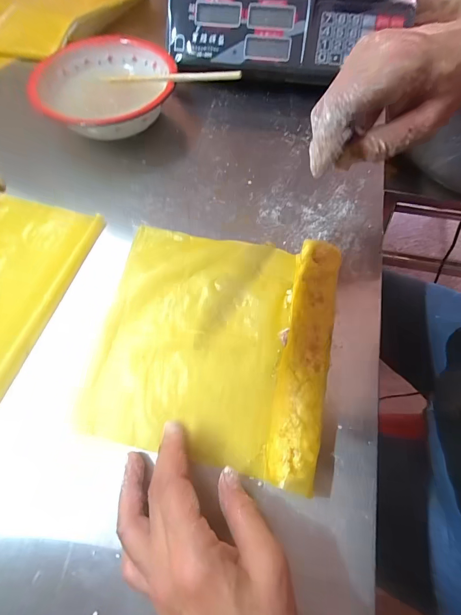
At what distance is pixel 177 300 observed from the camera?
0.974 feet

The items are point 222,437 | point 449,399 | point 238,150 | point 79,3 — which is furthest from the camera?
point 79,3

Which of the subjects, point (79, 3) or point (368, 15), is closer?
point (368, 15)

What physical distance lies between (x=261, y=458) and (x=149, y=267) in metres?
0.204

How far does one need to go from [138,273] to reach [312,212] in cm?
20.2

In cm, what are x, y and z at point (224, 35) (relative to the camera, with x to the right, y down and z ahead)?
(-0.8, -35.9, 40.4)

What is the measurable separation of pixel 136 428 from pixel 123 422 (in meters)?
0.012

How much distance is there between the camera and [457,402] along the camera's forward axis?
1.007 ft

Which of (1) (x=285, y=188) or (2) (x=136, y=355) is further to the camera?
(1) (x=285, y=188)

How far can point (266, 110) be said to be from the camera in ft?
1.385

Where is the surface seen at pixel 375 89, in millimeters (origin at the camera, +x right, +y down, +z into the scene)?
(85, -128, 180)

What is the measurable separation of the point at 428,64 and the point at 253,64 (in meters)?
0.309

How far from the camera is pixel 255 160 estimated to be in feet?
1.221

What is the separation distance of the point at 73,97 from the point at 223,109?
0.190 meters

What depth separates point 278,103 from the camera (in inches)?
16.82

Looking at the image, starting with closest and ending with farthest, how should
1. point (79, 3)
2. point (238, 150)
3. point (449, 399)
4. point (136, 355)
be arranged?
1. point (136, 355)
2. point (449, 399)
3. point (238, 150)
4. point (79, 3)

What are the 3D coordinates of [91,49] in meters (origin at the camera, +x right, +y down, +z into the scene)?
(-0.181, -0.335, 0.398)

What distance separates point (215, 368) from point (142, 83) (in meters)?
0.360

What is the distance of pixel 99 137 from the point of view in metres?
0.373

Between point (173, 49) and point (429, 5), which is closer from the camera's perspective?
point (173, 49)

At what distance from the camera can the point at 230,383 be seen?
0.263 meters

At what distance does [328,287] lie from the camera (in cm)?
27.1

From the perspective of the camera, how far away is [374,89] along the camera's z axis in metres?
0.180
